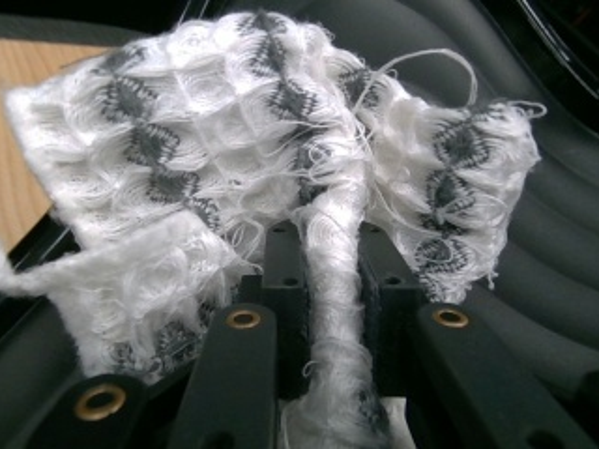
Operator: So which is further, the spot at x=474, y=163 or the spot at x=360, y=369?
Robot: spot at x=474, y=163
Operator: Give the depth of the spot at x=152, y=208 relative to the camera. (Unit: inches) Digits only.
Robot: 4.4
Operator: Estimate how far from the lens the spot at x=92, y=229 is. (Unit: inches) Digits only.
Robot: 4.0
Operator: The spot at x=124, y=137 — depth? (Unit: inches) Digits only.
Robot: 4.1
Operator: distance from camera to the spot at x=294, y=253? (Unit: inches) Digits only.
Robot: 3.6
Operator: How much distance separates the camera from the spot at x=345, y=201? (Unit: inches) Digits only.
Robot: 4.1
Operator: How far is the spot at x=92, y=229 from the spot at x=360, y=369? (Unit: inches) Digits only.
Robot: 2.9
